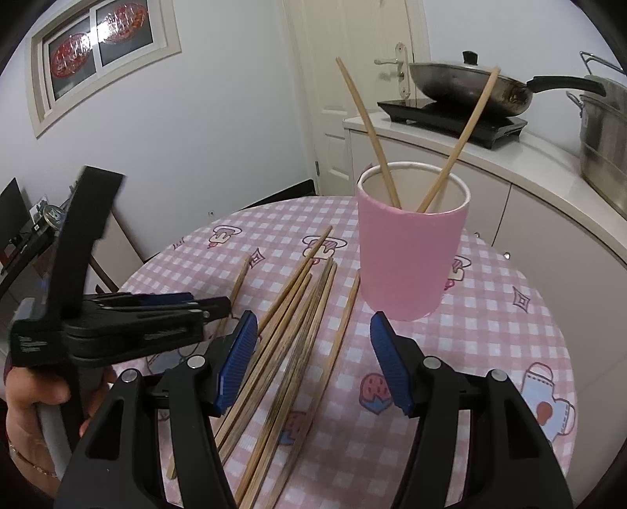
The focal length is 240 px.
depth to pixel (306, 123): 1.460 m
pixel (234, 338)-pixel (285, 253) closer to camera: pixel (234, 338)
foreground pick, pixel (267, 341) vs pixel (300, 131): pixel (267, 341)
pixel (245, 429) camera distance: 0.140 m
estimated depth of pixel (500, 229): 0.305 m
Distance (pixel (234, 338), pixel (245, 429)): 0.107 m
